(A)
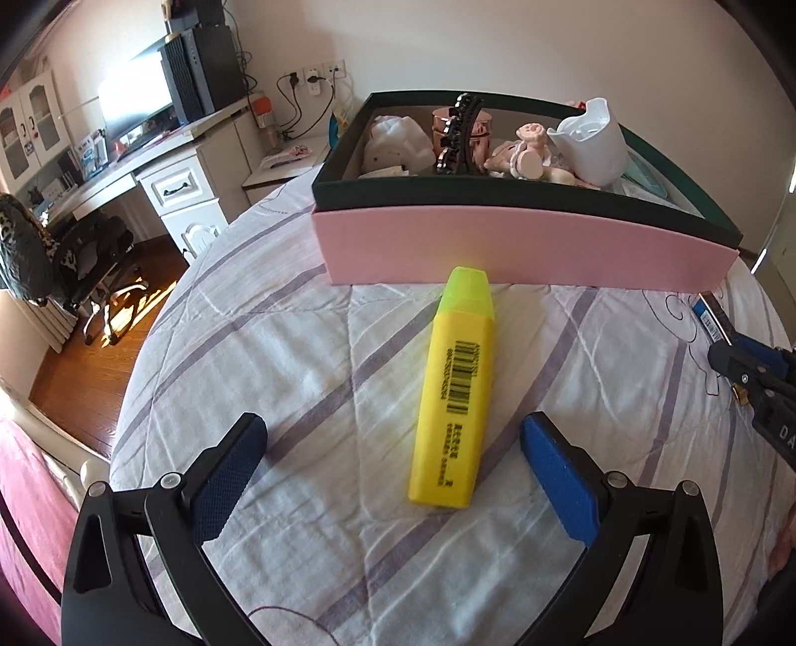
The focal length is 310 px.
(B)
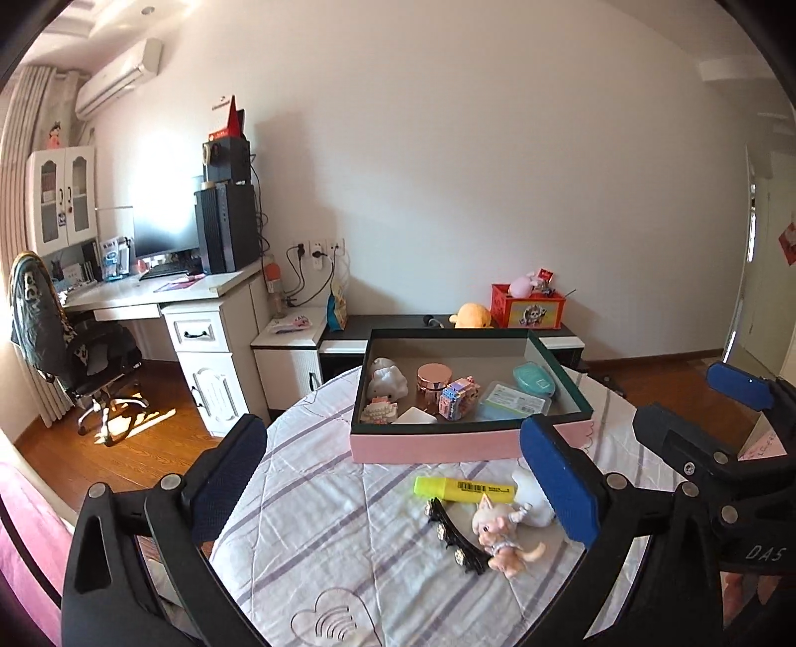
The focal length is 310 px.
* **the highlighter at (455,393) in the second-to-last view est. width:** 2.5 cm
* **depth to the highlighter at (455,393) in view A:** 10.4 cm
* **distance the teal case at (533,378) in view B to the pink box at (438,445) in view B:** 18.5 cm
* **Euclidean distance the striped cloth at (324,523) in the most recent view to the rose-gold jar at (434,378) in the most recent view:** 21.6 cm
